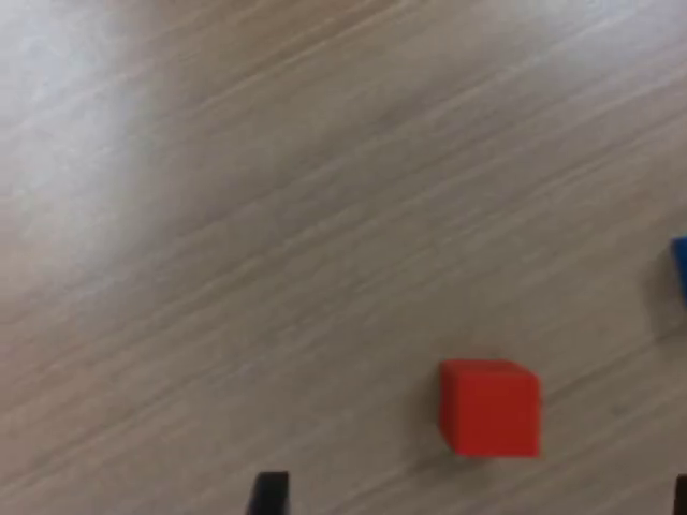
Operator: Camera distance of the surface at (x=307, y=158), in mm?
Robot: 224 millimetres
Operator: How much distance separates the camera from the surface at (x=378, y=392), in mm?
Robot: 225 millimetres
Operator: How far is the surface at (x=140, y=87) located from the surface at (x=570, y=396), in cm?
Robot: 18.0 centimetres
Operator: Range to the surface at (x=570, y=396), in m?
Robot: 0.228 metres
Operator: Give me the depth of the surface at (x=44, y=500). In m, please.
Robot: 0.218 metres
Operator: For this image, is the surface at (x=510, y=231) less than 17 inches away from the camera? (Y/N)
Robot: Y
